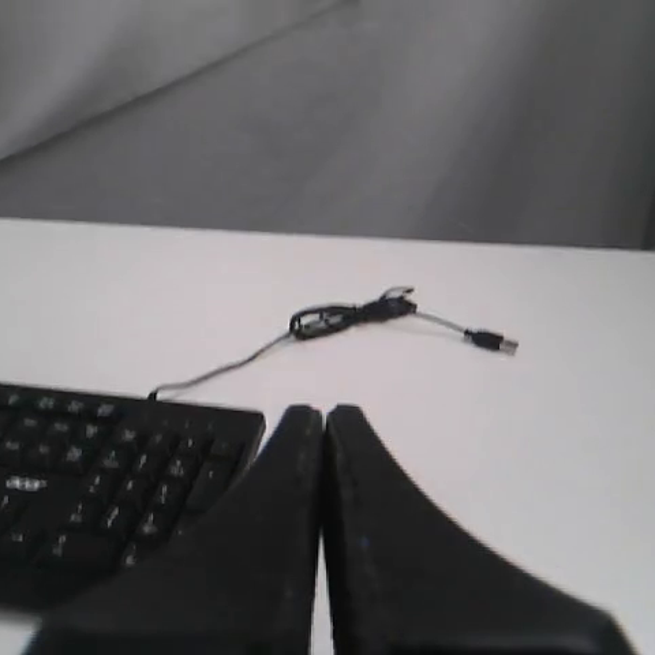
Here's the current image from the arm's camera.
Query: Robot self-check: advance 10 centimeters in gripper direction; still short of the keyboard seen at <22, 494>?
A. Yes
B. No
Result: A.
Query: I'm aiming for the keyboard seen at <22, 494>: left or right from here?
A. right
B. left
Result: B.
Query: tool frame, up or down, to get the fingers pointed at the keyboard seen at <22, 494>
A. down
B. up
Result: A.
